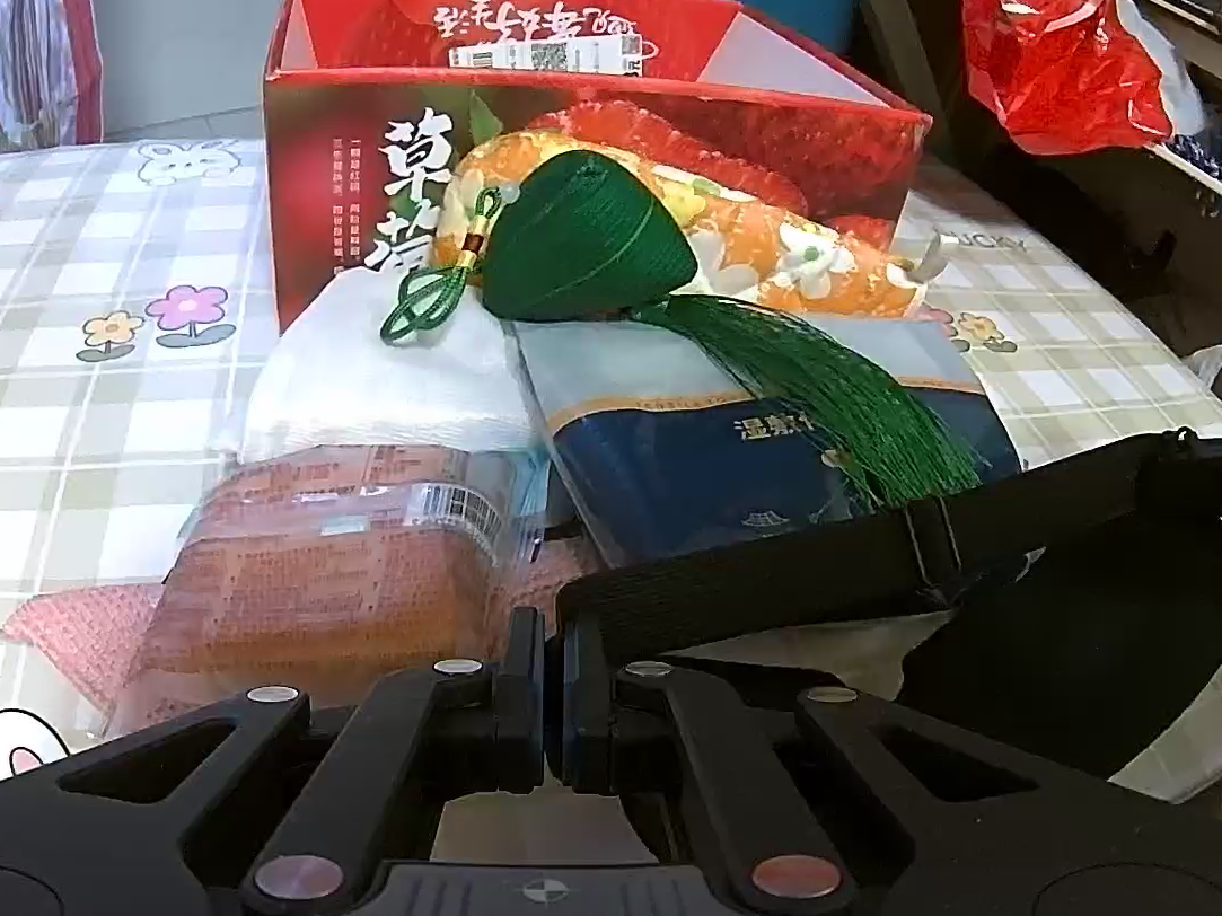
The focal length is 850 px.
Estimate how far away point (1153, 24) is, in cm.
43.6
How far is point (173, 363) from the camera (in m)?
0.351
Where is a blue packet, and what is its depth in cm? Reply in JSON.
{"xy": [741, 457], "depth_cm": 23.4}
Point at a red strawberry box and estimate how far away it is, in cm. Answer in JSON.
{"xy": [597, 119], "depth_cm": 32.8}
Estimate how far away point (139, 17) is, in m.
1.693
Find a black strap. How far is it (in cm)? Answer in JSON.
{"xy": [789, 572], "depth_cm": 17.0}
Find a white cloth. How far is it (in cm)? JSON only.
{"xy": [384, 379], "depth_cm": 26.2}
